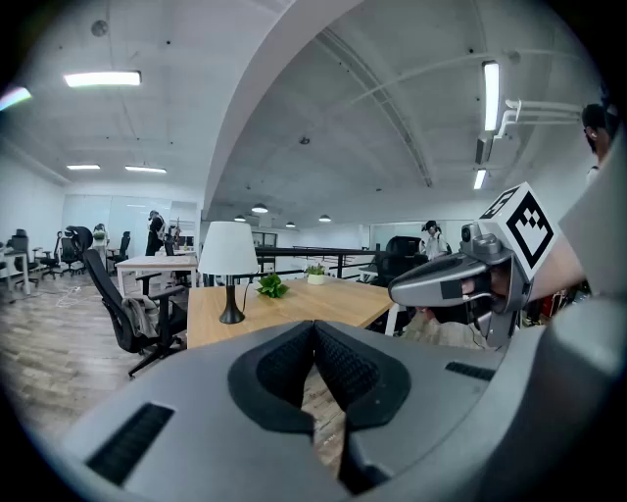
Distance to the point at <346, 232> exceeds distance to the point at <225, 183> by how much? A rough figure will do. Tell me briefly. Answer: Around 5 ft deeper.
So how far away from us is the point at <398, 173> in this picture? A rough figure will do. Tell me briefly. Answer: About 14 ft from the camera.
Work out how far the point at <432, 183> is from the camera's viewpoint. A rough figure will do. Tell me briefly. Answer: Roughly 15 ft from the viewpoint.
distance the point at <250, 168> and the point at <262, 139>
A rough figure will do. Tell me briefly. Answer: Just about 4 ft.
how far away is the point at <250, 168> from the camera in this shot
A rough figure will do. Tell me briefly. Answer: Roughly 14 ft from the viewpoint.
